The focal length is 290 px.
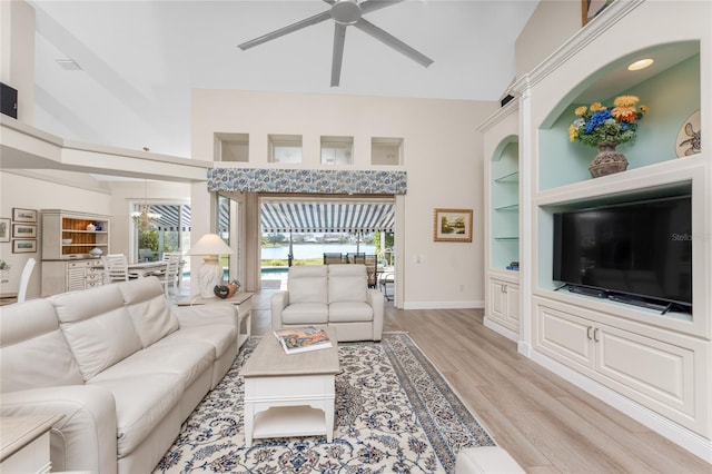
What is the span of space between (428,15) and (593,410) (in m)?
4.92

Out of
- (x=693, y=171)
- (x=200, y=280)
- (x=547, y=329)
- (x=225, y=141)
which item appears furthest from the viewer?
(x=225, y=141)

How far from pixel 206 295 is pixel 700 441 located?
4284 millimetres

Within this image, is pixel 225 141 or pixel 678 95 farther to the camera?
pixel 225 141

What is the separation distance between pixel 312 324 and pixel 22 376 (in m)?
2.37

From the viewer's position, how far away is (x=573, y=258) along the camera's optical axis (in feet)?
9.24

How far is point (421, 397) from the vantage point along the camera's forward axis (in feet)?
7.74

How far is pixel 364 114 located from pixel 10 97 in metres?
4.74

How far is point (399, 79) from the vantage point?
5188mm

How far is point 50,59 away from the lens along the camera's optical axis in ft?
14.5

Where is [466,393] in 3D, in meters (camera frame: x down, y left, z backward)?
(1.30, -0.92, -2.43)

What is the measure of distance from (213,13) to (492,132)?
4167mm

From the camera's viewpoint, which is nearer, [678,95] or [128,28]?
[678,95]

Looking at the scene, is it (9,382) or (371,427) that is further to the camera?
(371,427)

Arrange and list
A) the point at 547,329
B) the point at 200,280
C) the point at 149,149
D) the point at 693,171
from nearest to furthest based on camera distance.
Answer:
the point at 693,171 → the point at 547,329 → the point at 200,280 → the point at 149,149

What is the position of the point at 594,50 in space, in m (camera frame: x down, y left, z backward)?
(-1.55, -1.98, -2.43)

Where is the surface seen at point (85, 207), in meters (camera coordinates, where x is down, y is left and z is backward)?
(-0.76, 7.01, -7.57)

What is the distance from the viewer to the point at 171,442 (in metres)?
1.75

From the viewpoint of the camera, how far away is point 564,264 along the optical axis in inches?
115

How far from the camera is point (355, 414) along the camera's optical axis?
212 centimetres

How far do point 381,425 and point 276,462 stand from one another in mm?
708

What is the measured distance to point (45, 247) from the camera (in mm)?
6387

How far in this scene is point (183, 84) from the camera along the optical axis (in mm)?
5078
